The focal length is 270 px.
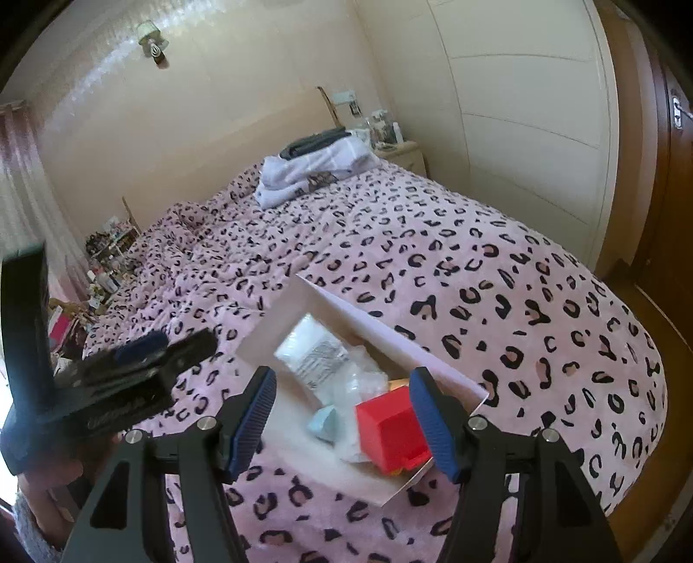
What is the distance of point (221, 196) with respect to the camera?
1170 mm

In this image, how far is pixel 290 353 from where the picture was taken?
0.847 ft

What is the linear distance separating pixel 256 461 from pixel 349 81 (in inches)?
83.25

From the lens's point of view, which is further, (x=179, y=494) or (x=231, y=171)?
(x=231, y=171)

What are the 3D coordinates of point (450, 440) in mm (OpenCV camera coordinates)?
(35, 45, 71)

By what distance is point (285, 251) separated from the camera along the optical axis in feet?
2.249

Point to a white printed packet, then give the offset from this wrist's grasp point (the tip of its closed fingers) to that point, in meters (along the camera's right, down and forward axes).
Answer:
(312, 347), offset (-0.030, 0.012, 0.132)

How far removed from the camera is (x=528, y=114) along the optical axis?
0.622 m

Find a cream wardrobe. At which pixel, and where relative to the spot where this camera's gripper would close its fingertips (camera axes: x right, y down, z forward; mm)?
[520,108], offset (684, -760, 513)

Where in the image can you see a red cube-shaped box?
[390,429]

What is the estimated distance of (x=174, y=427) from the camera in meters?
0.381

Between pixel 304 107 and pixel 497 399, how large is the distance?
6.263ft

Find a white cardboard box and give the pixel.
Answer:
[368, 329]

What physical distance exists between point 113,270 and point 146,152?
2.887ft

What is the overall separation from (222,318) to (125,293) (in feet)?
3.039

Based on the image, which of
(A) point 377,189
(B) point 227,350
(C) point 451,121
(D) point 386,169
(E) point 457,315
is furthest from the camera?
(C) point 451,121

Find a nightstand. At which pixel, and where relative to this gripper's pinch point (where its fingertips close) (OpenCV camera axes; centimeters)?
(403, 154), offset (40.0, -96.4, 137.4)

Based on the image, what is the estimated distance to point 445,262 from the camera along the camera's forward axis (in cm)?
44.8

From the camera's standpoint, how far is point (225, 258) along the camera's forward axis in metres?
0.832

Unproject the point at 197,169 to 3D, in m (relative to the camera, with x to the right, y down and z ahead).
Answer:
(-0.978, -0.881, 1.466)

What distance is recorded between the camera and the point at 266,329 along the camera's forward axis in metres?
0.257

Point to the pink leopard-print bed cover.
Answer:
[477, 260]
